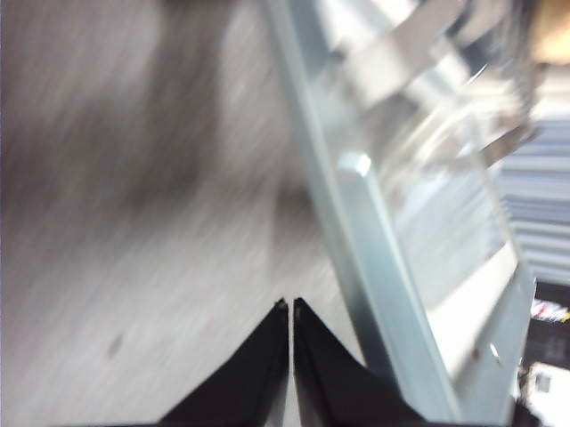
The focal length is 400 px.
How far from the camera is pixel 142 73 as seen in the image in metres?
0.130

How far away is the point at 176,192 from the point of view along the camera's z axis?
148 millimetres

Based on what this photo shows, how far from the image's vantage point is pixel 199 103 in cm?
15.1

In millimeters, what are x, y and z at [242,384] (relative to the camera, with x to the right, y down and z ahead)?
(-9, 32, 76)

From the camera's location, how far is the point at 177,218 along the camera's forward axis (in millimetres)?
149

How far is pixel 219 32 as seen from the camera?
153 mm

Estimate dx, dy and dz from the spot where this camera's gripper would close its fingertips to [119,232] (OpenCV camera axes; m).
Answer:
(-0.056, -0.024, 0.008)

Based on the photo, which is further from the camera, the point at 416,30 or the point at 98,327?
the point at 416,30

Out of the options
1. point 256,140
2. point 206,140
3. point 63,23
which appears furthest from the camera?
point 256,140

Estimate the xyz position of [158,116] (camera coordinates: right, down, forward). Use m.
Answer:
(-0.045, -0.033, 0.137)

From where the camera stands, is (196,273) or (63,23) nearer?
(63,23)

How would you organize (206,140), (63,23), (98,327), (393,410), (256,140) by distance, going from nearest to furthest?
(393,410) < (63,23) < (98,327) < (206,140) < (256,140)

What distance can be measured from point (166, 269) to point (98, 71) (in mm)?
70

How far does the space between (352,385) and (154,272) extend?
0.092 metres

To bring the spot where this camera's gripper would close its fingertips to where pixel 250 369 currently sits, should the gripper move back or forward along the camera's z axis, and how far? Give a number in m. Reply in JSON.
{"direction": "back", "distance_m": 0.042}

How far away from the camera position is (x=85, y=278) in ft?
0.406

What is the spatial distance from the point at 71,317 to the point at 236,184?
0.080 metres

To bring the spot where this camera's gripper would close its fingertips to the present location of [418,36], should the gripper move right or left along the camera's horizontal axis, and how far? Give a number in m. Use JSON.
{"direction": "right", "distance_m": 0.068}

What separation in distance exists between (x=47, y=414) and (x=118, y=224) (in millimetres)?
60

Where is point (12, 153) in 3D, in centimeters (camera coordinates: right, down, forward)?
(-7.1, -1.5, 10.3)

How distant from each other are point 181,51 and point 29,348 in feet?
0.340

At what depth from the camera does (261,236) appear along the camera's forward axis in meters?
0.194

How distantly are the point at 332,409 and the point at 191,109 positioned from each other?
115 mm

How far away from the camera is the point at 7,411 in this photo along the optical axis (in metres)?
0.110

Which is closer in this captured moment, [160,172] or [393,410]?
[393,410]

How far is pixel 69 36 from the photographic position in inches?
4.31

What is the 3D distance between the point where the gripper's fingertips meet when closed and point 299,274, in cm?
10.5
